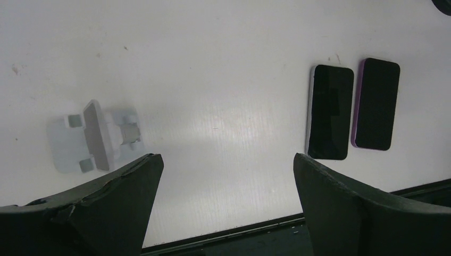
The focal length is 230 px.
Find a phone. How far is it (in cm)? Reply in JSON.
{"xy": [332, 78], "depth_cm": 35.9}
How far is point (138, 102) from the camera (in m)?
0.31
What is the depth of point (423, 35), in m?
0.40
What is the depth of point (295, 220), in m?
0.36
